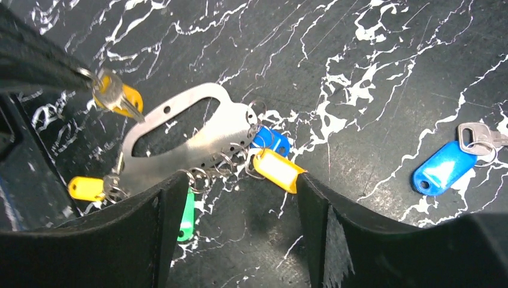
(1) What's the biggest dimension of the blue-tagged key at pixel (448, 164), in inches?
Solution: roughly 1.6 in
